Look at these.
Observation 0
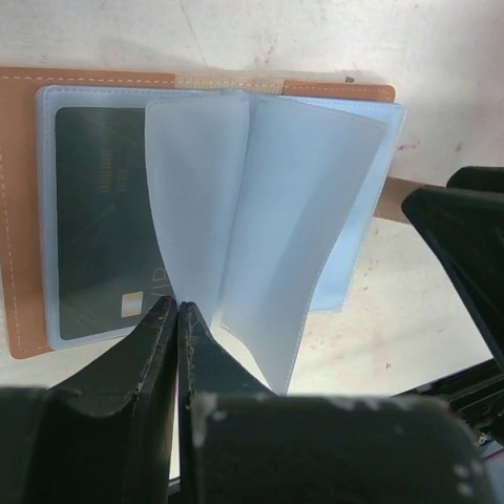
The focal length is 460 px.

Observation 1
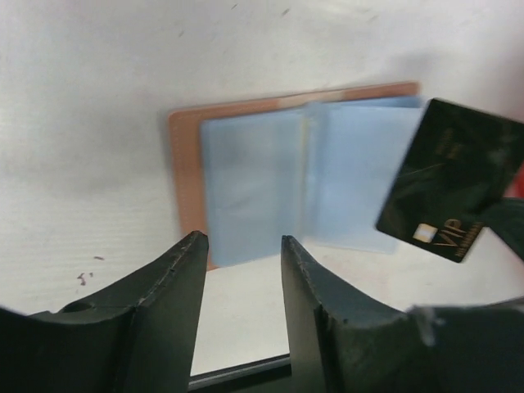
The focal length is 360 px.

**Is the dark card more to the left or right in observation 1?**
right

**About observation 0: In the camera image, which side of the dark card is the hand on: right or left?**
right

